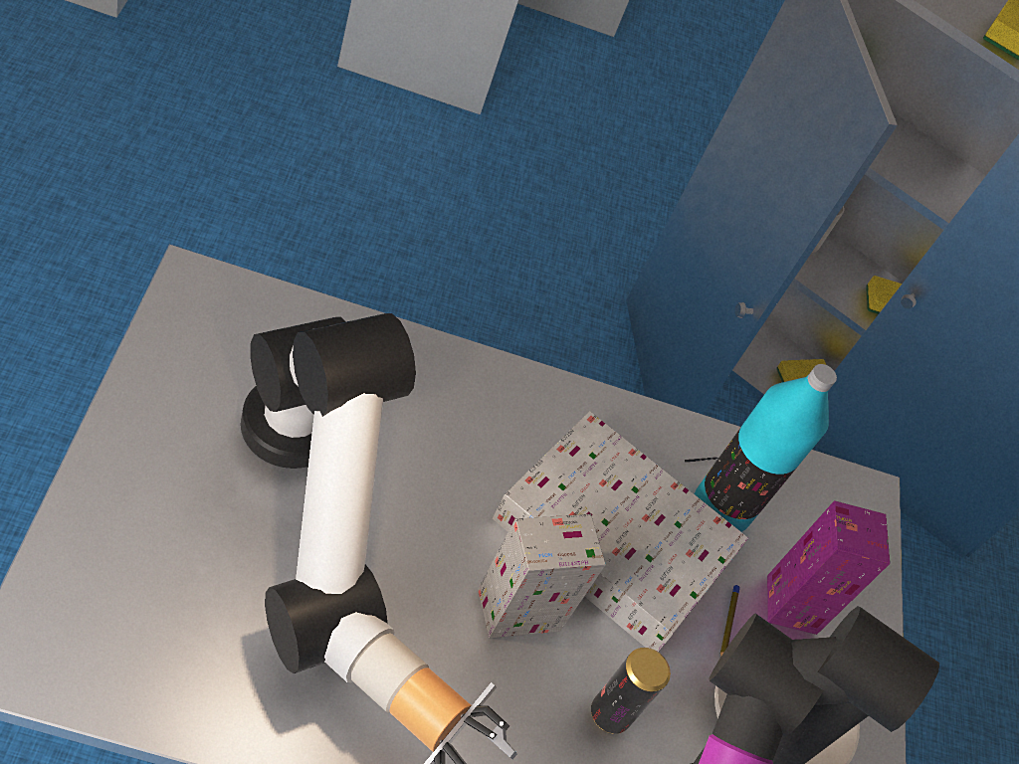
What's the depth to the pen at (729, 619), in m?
1.67m
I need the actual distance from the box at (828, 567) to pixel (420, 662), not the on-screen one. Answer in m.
0.53m
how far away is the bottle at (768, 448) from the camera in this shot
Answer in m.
1.61m
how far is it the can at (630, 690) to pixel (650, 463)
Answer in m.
0.36m
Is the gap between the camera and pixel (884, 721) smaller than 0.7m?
No
